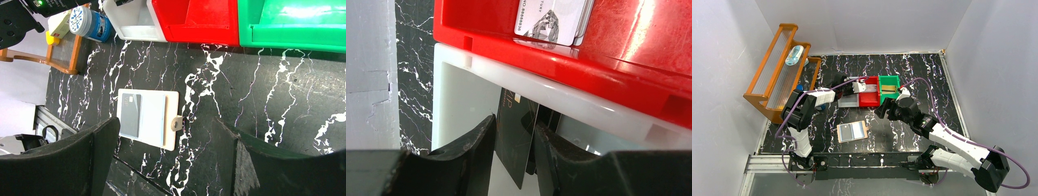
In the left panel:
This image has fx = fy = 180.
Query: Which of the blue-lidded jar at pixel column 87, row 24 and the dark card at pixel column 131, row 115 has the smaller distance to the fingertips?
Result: The dark card
